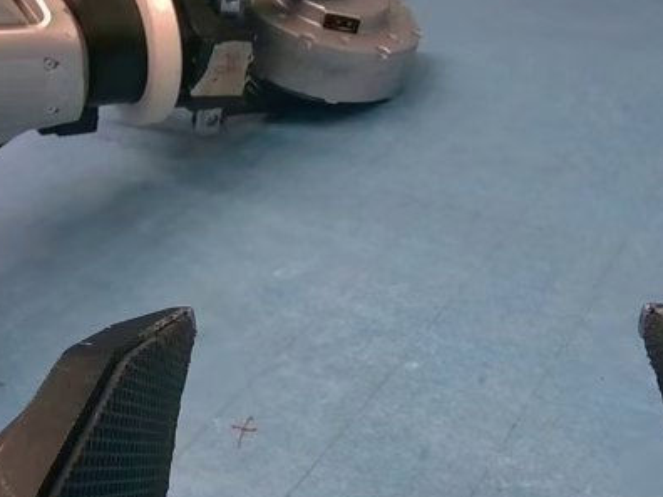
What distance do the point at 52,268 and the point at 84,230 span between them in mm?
26

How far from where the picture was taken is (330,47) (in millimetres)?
318

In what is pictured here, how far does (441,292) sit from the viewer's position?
23.8 centimetres

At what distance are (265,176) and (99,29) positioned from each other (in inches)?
3.82

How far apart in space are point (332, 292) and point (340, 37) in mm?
140

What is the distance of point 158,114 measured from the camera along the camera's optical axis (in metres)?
0.292

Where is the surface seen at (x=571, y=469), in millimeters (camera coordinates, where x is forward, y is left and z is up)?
(178, -66, -61)

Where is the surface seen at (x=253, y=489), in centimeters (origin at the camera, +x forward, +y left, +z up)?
(19.2, 2.3, -7.1)

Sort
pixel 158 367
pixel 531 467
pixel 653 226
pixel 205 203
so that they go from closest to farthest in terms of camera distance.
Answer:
pixel 158 367 → pixel 531 467 → pixel 653 226 → pixel 205 203

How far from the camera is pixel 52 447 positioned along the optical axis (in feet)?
0.215

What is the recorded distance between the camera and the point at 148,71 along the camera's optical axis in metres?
0.280

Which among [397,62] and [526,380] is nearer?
[526,380]

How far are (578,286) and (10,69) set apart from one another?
220mm

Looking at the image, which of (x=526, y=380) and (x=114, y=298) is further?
(x=114, y=298)

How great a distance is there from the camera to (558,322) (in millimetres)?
218

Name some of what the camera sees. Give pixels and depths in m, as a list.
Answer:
- lid (337, 15): 0.319 m

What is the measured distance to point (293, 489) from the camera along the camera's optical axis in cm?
19.0

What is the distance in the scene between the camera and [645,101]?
1.047ft
